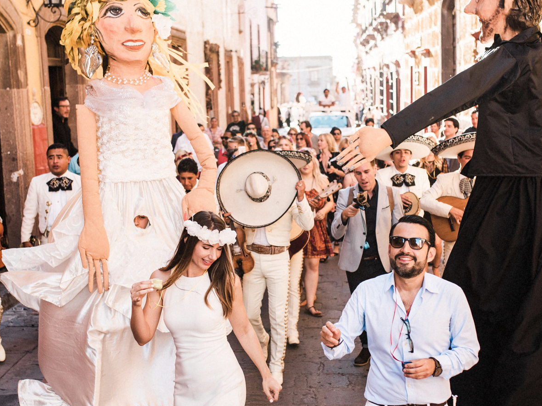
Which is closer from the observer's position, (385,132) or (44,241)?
(385,132)

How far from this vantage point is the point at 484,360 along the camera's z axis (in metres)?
3.93

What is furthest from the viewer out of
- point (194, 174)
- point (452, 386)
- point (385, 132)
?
point (194, 174)

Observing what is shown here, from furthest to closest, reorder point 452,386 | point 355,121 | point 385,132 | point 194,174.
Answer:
point 355,121, point 194,174, point 452,386, point 385,132

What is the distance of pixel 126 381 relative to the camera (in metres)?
4.34

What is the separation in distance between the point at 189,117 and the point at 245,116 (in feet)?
71.2

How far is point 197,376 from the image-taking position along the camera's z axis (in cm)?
337

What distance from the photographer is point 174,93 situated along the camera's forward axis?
442cm

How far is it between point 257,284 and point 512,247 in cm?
247

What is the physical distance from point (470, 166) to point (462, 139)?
1.86 m

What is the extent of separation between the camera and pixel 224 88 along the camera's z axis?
23839mm

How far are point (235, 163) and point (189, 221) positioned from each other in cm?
231

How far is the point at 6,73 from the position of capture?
813 cm

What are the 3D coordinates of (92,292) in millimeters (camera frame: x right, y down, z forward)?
(-986, 494, 4258)

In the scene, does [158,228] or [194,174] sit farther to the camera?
[194,174]

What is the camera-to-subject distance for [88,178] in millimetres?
4160

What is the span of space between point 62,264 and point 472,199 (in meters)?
2.32

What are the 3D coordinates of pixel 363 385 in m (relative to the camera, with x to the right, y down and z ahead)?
(0.68, 1.33, 5.60)

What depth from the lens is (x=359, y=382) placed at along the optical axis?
567 cm

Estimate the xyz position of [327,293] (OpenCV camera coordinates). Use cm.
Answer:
(61, 98, 838)

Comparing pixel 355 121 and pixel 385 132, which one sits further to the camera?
pixel 355 121

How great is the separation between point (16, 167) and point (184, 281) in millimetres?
5325

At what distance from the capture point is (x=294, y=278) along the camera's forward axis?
21.1 ft
